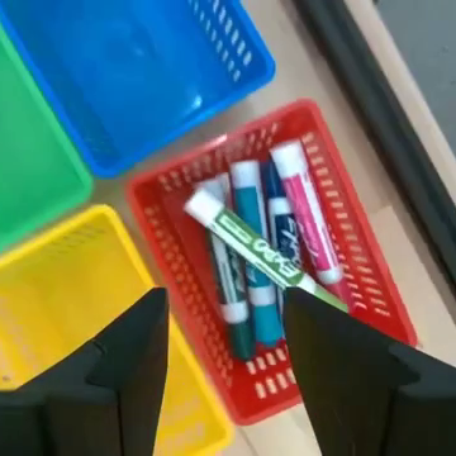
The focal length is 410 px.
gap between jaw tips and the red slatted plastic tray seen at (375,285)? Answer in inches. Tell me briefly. Estimated at 6.4 in.
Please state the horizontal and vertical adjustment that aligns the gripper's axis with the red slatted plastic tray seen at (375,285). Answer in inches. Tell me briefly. Shift 3.9 in right and 2.3 in down.
